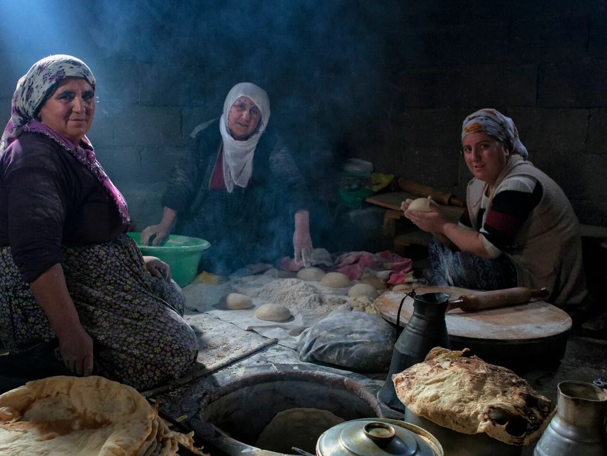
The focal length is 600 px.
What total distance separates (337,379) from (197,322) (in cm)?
120

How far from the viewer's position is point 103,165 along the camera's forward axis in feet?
17.5

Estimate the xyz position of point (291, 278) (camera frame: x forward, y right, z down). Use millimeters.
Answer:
(4630, -95, 385)

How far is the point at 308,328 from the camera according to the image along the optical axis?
11.4ft

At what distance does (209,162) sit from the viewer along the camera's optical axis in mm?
4976

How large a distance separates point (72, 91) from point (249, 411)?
169 cm

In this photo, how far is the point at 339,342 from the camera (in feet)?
10.2

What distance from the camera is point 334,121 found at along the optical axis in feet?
21.5

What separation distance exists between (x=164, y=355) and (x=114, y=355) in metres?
0.24

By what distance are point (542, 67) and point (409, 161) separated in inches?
59.1

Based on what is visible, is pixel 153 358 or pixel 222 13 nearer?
pixel 153 358

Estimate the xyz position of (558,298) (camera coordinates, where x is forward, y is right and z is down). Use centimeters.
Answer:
(389, 157, 44)

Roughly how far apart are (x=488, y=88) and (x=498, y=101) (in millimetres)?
153

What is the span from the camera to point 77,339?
7.73 feet

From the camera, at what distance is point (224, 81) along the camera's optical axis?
6.10 meters

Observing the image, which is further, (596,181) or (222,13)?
(222,13)

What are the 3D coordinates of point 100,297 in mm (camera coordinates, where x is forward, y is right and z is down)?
(2674, -921, 317)

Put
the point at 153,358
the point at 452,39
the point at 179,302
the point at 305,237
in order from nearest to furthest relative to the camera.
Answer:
1. the point at 153,358
2. the point at 179,302
3. the point at 305,237
4. the point at 452,39

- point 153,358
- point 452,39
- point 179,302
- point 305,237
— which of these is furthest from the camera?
point 452,39

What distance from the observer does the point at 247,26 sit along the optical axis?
20.2 ft

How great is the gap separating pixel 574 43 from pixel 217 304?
11.6 ft

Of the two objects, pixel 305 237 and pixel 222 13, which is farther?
pixel 222 13

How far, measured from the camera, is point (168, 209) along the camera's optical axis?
4559 mm
